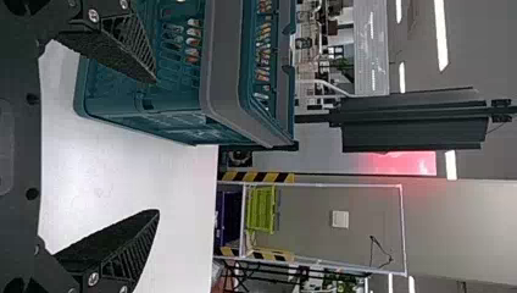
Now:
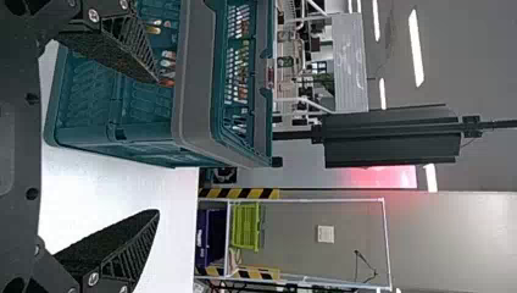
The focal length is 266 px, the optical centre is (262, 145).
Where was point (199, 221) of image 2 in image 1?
[217, 202]
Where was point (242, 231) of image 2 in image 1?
[257, 213]
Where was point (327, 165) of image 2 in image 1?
[344, 149]
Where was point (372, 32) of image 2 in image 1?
[394, 14]
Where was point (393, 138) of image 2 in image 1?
[414, 122]
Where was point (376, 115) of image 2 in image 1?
[398, 98]
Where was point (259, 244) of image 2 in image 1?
[274, 227]
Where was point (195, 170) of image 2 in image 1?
[215, 148]
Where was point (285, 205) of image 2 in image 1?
[300, 190]
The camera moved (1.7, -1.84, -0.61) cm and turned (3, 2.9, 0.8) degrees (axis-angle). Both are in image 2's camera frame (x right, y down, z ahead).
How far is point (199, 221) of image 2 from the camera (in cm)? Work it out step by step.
Match in image 1: (217, 202)
Lens distortion: small
Without the rotation = (217, 202) rotated by (-3, -2.9, -0.8) degrees = (203, 218)
Disparity in x = 203 - 199 = 4 px, too small to triangulate
Depth: about 176.9 cm
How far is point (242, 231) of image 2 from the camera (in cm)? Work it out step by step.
Match in image 1: (257, 213)
Lens distortion: small
Without the rotation = (257, 213) rotated by (-3, -2.9, -0.8) degrees = (244, 228)
Disparity in y = 228 - 231 = -3 px, too small to triangulate
Depth: about 192.5 cm
